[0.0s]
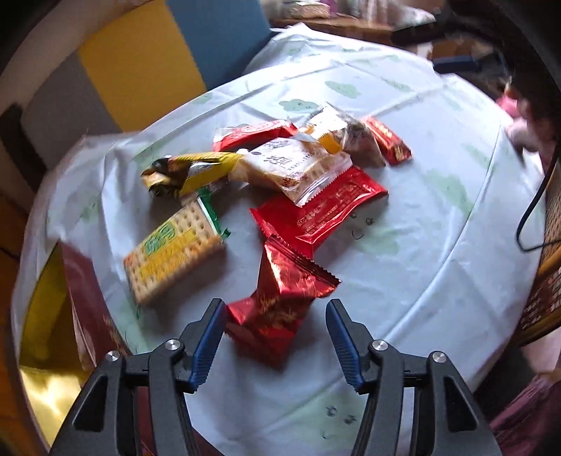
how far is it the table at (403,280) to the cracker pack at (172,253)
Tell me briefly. The distance is about 18.0 centimetres.
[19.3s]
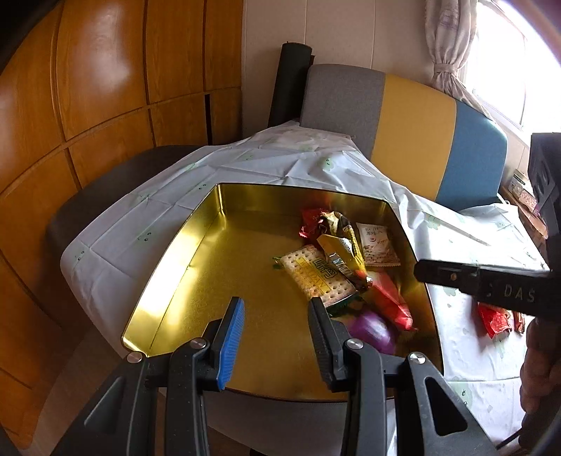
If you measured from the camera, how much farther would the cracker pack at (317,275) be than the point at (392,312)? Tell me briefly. Roughly 4.6 centimetres.
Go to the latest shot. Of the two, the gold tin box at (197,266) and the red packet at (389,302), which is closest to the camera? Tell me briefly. Closer: the red packet
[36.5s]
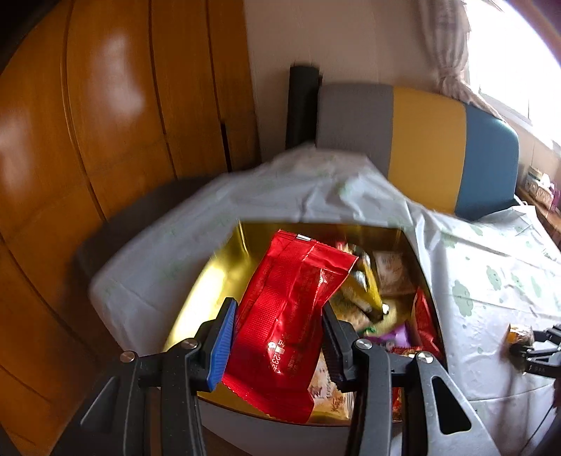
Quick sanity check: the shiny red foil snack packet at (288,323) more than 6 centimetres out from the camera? Yep.
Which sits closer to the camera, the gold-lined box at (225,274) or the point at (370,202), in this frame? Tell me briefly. the gold-lined box at (225,274)
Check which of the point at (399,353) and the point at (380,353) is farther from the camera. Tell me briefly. The point at (399,353) is the farther one.
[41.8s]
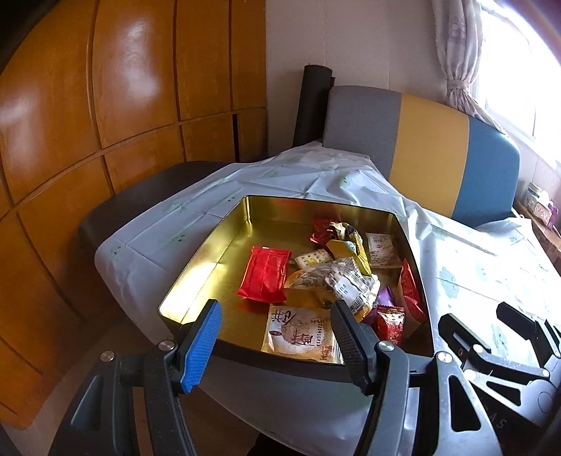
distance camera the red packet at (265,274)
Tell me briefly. Roughly 28.3 centimetres from the viewpoint.
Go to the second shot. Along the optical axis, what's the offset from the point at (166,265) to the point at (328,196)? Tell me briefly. It's 10.3 centimetres farther away.
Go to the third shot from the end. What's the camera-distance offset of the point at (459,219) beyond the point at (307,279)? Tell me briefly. Around 16.0 centimetres, I think.
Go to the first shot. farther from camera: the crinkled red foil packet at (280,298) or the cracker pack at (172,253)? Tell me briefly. The cracker pack sits farther back.
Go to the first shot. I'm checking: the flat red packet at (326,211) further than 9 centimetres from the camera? Yep.
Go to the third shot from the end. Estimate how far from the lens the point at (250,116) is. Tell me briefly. 128.5 centimetres or so.
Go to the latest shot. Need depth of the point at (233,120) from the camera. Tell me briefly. 106.8 centimetres.
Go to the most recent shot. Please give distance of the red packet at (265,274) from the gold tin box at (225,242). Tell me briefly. Around 9.6 centimetres, point to point.
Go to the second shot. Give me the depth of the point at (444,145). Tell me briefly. Depth: 68.9 centimetres.
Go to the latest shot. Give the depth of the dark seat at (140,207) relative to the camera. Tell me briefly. About 49.7 centimetres from the camera.
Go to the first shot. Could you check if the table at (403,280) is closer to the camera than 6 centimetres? Nope.
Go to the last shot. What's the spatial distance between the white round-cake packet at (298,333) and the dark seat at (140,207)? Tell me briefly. Best guess: 52.3 centimetres.
